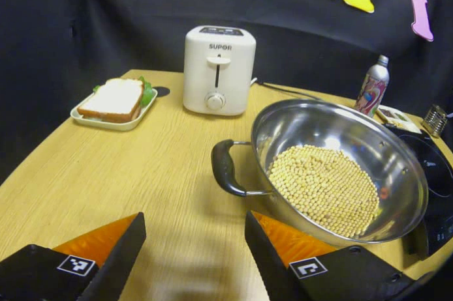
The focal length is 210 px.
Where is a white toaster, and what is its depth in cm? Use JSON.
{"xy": [220, 47], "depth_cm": 28.9}
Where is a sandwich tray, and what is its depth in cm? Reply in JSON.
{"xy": [121, 127], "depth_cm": 31.0}
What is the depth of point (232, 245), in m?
0.173
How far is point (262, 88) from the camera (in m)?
0.506
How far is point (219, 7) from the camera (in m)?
0.499
